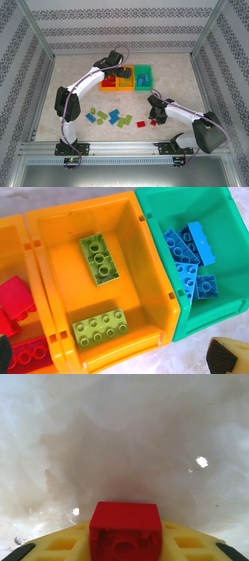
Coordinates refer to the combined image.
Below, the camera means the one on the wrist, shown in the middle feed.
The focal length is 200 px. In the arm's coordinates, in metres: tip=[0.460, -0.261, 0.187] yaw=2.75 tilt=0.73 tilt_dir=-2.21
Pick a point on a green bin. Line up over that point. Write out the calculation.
Green bin: pixel (237, 231)
Spot straight below the gripper: (81, 332)
Gap right in the picture ≈ 0.180 m
Gap up in the picture ≈ 0.120 m
Picture right, in the arm's axes = (cos(yaw), sin(yaw)) = (cos(2.75), sin(2.75)) = (-0.924, 0.382)
Picture up, in the arm's axes = (-sin(yaw), cos(yaw)) = (-0.382, -0.924)
Move = gap right × picture right + gap up × picture up = 0.180 × (-0.924, 0.382) + 0.120 × (-0.382, -0.924) = (-0.212, -0.042) m
New position = tip + move = (0.460, -0.261) + (-0.212, -0.042) = (0.248, -0.303) m
Distance to move = √((-0.212)² + (-0.042)²) = 0.216 m
Lined up to begin with (within 0.02 m)? 0.216 ≥ 0.02, so no
